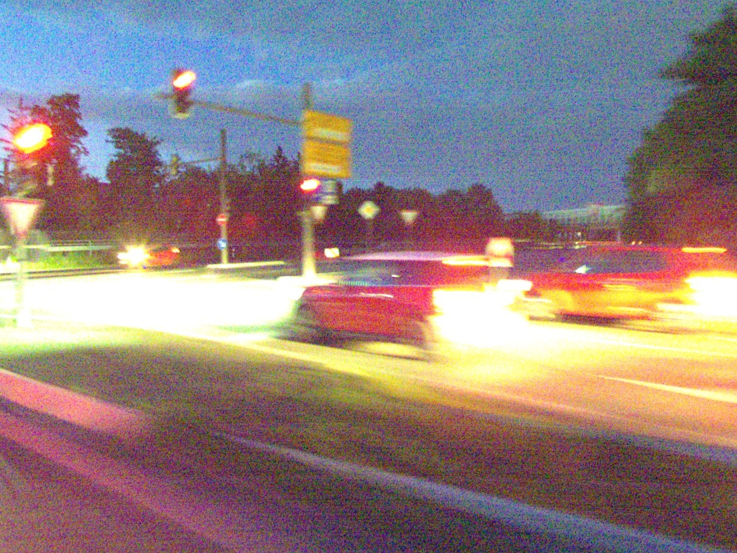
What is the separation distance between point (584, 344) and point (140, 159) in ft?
153

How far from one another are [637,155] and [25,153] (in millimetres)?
61493

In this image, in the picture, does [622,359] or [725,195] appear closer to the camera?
[622,359]

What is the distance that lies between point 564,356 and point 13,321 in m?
10.9

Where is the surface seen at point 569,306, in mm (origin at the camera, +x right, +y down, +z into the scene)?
(3661, 538, 10736)

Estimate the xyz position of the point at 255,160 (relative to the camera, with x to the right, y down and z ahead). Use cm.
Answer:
(-1213, -1210, 6070)

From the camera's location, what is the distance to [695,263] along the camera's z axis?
9.51 meters

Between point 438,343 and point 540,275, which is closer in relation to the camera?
point 438,343

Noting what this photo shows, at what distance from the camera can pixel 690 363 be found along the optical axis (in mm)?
7563

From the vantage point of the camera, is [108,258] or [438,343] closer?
[438,343]

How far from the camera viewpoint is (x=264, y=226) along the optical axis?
63.6 metres

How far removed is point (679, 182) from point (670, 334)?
1652 centimetres

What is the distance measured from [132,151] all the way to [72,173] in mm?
19283

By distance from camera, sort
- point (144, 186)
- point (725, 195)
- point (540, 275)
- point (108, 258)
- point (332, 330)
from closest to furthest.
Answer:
point (332, 330) → point (540, 275) → point (725, 195) → point (108, 258) → point (144, 186)

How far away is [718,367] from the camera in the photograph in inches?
285

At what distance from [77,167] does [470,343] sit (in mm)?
69188

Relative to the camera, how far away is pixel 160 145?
171ft

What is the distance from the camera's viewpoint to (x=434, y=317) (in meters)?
7.85

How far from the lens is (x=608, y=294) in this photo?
1021 centimetres

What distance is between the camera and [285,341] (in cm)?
966

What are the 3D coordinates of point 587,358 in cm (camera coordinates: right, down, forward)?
(295, 107, 796)

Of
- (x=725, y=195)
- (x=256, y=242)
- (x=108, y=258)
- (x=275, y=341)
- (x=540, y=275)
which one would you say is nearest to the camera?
(x=275, y=341)

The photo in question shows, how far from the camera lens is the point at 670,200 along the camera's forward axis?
2988cm
